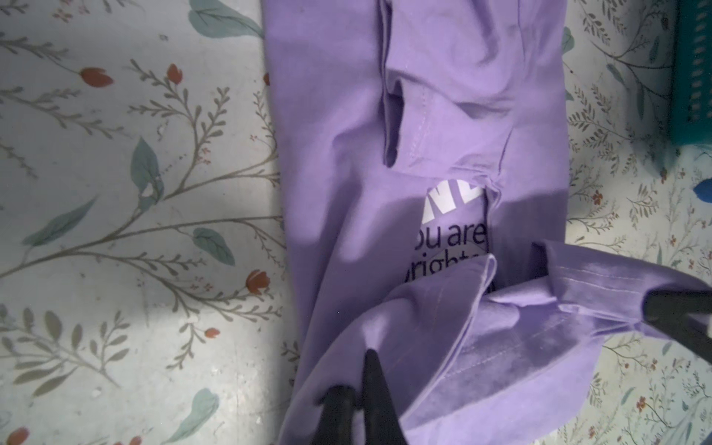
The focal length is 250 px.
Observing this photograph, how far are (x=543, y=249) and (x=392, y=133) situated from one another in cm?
12.6

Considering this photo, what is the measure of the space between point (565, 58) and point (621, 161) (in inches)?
4.83

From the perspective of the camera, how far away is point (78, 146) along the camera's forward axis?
0.334 feet

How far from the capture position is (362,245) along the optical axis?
0.423 ft

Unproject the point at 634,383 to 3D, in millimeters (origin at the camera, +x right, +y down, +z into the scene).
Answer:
(319, 172, 285)

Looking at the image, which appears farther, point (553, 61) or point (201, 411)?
point (553, 61)

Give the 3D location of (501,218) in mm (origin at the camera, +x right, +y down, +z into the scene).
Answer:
(103, -3, 177)

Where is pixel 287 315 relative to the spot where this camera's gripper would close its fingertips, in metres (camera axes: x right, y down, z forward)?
(-0.037, -0.004, 0.043)

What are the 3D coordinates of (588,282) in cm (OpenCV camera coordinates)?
(12.5, 3.0, 13.4)

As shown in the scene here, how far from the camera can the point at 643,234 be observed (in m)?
0.273

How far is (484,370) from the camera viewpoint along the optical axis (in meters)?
0.118

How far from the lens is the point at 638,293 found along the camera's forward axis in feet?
0.444

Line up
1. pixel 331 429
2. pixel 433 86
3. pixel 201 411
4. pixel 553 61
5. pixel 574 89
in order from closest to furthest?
pixel 331 429 → pixel 201 411 → pixel 433 86 → pixel 553 61 → pixel 574 89

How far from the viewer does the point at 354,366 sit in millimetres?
84

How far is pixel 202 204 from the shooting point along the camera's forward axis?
11.9 cm

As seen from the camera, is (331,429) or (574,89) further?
(574,89)

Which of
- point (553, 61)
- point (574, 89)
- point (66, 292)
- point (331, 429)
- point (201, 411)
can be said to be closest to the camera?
point (331, 429)

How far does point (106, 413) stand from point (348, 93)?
0.177 m

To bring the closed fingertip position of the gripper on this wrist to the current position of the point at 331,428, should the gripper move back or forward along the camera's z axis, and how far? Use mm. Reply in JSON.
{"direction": "back", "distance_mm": 33}

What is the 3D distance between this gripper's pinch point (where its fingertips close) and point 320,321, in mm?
31

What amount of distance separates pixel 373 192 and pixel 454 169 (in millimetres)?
58

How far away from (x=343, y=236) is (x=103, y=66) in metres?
0.121

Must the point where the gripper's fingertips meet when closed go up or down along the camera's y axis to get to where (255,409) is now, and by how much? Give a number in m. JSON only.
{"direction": "down", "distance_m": 0.042}

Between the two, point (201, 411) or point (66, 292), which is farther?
point (201, 411)

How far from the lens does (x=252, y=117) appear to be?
12.5cm

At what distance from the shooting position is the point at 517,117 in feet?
0.560

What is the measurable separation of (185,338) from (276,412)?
6.2 cm
